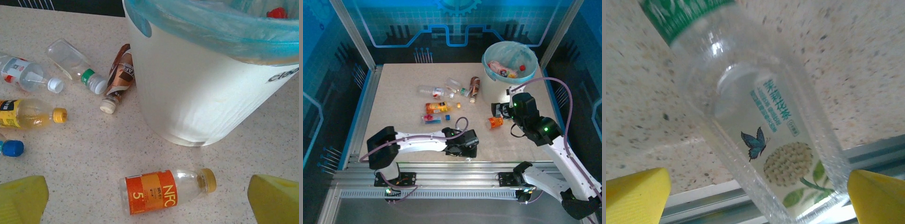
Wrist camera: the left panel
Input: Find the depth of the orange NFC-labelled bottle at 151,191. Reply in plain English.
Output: Relative to the camera, the orange NFC-labelled bottle at 151,191 sits at a depth of 30.7 cm.
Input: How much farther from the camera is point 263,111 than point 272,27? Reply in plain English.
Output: Depth-wise, point 263,111 exceeds point 272,27 by 31.3 cm.
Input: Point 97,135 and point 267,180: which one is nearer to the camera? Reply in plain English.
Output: Of point 97,135 and point 267,180, the lower depth value goes to point 267,180.
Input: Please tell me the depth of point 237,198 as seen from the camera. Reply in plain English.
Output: By my estimate, point 237,198 is 36.2 cm from the camera.
